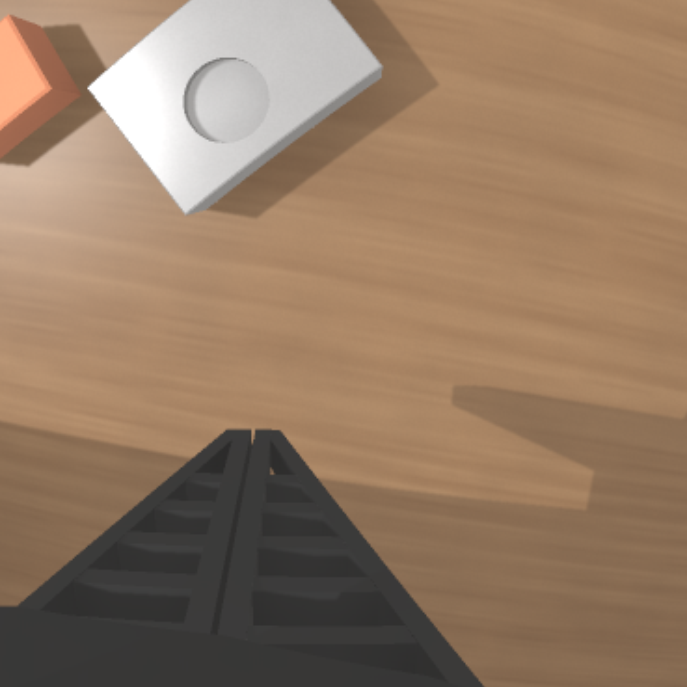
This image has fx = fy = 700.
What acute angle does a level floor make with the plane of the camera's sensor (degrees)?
around 14°
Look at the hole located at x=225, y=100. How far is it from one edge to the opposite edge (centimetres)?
around 2.3 cm
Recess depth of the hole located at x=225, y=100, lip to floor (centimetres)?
around 0.4 cm
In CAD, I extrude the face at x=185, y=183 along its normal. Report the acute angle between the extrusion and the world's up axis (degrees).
around 0°
